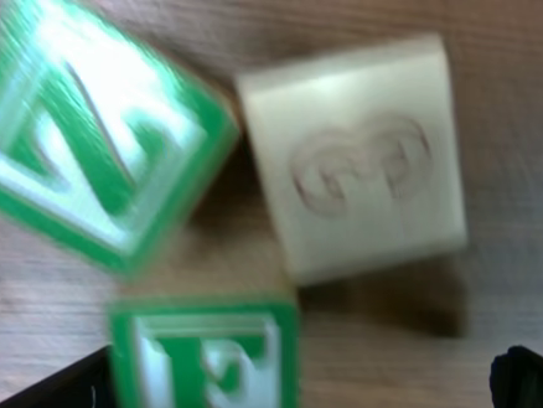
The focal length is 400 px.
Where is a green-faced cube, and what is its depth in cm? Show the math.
Pixel: (91, 134)
Endpoints: (30, 226), (138, 42)
Size in pixels = √((138 - 30)² + (226 - 42)²) = 213 px
True size ≈ 3.0 cm
Depth = focal length × true size / size in pixels = 400 × 3.0 / 213 = 5.6 cm
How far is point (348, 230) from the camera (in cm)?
6.1
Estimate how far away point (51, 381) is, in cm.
7.3
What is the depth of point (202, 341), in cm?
6.4
